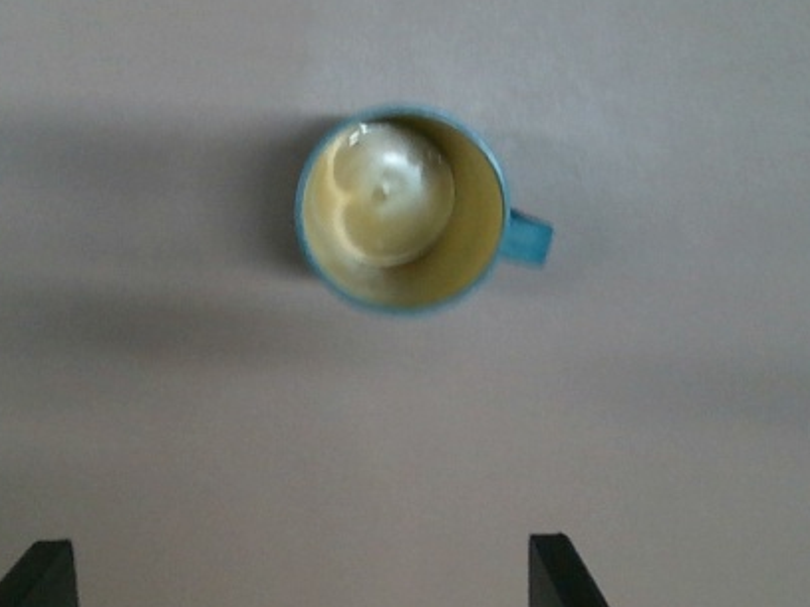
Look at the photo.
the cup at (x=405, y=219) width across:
3.7 in
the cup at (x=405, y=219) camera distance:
15.0 in
